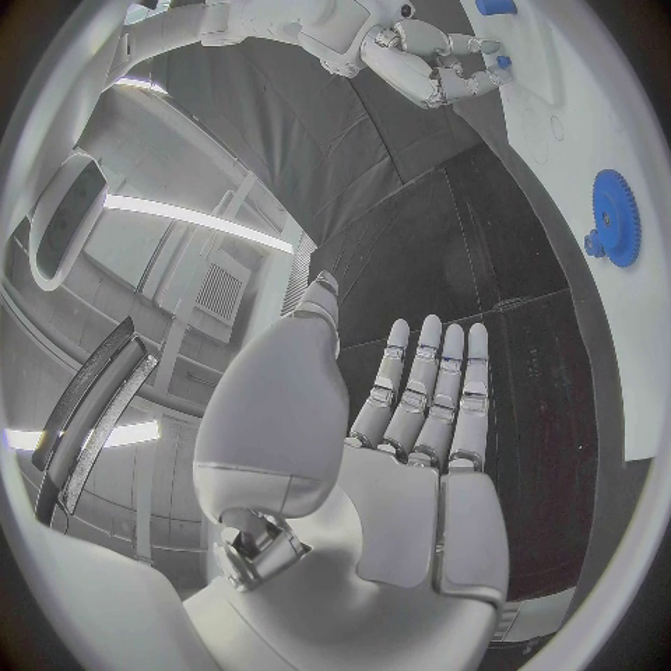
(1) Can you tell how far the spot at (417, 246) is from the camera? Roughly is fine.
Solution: 93 centimetres
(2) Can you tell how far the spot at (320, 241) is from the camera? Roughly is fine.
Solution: 161 centimetres
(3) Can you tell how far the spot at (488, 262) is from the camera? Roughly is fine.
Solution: 65 centimetres
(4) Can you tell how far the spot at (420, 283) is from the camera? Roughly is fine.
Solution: 87 centimetres
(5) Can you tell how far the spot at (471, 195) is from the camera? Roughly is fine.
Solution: 77 centimetres
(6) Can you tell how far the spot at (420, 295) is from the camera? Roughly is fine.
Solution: 85 centimetres
